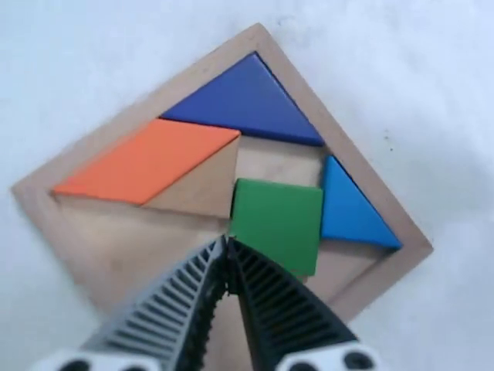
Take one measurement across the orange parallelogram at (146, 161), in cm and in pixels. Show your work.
Physical span ~ 2.5 cm
Opposite edges: (129, 136), (165, 189)
Span in the image = sqrt((165 - 129)**2 + (189 - 136)**2) = 64 px
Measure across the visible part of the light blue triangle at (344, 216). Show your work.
Physical span ~ 2.4 cm
Opposite edges: (321, 235), (367, 199)
Span in the image = sqrt((367 - 321)**2 + (235 - 199)**2) = 58 px
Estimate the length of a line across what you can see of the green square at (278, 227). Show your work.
Physical span ~ 3.5 cm
Opposite edges: (232, 222), (320, 233)
Span in the image = sqrt((320 - 232)**2 + (233 - 222)**2) = 89 px
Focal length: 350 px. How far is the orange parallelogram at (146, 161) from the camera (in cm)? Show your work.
Depth = focal length * physical span / span in the image = 350 * 2.5 / 64 = 13.7 cm
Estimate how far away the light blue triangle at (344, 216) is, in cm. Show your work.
Depth = focal length * physical span / span in the image = 350 * 2.4 / 58 = 14.5 cm
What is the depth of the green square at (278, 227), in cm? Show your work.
Depth = focal length * physical span / span in the image = 350 * 3.5 / 89 = 13.8 cm
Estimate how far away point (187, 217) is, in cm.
14.2
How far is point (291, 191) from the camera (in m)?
0.138
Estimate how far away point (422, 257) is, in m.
0.143
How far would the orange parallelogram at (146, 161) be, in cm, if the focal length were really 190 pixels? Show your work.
Depth = focal length * physical span / span in the image = 190 * 2.5 / 64 = 7.4 cm
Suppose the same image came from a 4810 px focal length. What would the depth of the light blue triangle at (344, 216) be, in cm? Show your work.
Depth = focal length * physical span / span in the image = 4810 * 2.4 / 58 = 199.0 cm
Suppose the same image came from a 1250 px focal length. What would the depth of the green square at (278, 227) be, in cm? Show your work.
Depth = focal length * physical span / span in the image = 1250 * 3.5 / 89 = 49.2 cm
